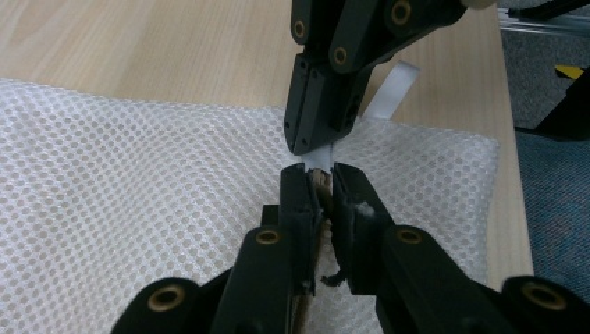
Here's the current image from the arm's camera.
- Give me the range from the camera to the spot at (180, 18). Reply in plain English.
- Approximately 0.168 metres.
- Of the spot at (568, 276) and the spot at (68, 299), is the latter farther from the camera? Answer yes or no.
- no
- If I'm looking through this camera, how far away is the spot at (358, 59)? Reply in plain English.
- 0.085 metres or so.
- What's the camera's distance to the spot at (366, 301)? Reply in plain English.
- 0.091 metres from the camera.
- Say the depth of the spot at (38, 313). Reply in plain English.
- 0.107 metres from the camera.
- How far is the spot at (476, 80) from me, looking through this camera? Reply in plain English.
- Looks like 0.148 metres.
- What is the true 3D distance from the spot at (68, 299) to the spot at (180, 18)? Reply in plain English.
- The distance is about 0.145 metres.
